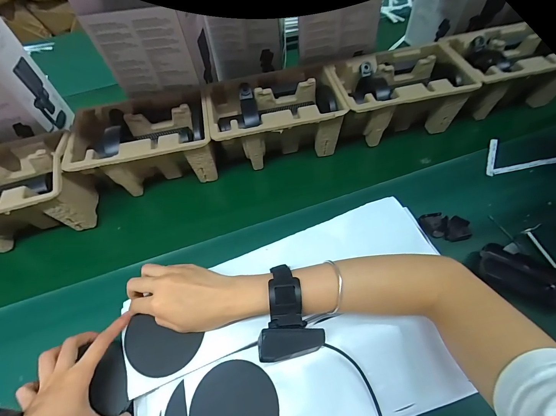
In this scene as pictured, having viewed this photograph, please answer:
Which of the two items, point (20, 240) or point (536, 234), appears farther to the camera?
point (20, 240)

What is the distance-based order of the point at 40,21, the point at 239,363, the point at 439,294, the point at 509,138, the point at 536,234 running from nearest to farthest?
the point at 439,294 → the point at 239,363 → the point at 536,234 → the point at 509,138 → the point at 40,21

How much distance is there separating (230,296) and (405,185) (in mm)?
335

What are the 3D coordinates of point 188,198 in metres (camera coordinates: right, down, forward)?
(-0.170, -0.018, 0.546)

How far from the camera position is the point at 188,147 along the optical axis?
1.453 feet

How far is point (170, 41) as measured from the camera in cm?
46.1

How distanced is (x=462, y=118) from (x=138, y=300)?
66.4 cm

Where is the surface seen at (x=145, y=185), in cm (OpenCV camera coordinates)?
(-25.1, -4.3, 54.0)

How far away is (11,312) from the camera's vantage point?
41.6cm

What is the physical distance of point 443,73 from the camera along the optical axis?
52.6 centimetres

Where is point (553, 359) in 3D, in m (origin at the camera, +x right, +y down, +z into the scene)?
(0.192, 0.106, 0.199)

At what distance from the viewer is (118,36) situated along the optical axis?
456 mm

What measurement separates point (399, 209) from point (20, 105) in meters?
0.646

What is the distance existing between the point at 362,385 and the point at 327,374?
1.49 inches

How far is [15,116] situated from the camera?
50.2 cm

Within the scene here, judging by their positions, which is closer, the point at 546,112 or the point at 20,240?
the point at 20,240

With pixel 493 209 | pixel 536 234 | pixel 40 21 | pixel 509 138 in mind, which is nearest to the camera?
pixel 536 234

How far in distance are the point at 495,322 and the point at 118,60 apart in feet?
2.091

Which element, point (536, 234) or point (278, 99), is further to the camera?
point (278, 99)

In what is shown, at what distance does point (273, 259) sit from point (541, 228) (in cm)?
37.8

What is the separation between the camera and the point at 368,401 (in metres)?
0.302

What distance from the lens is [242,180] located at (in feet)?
1.770

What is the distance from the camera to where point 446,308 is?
289mm
